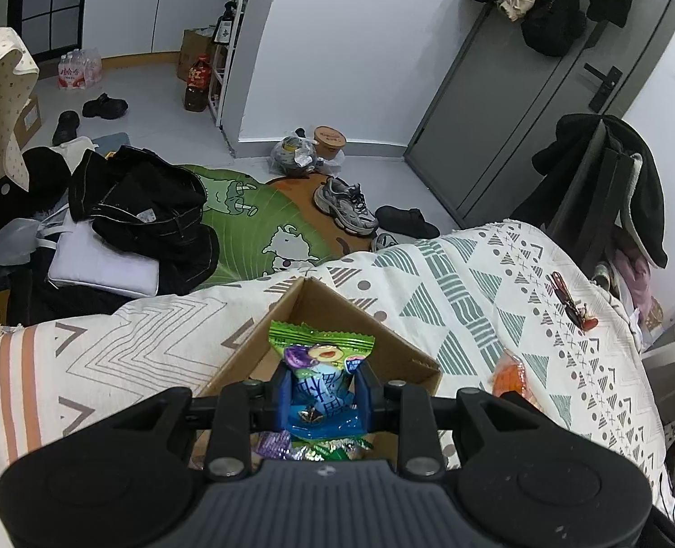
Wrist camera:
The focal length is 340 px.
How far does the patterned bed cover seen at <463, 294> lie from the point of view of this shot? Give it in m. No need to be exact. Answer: 0.48 m
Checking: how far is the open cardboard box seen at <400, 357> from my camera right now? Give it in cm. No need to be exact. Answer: 29 cm
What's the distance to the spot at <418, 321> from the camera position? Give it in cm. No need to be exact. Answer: 42 cm
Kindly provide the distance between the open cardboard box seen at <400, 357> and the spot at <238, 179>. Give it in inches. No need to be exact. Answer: 41 in
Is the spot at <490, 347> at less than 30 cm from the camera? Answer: no
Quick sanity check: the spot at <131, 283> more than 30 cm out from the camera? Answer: yes
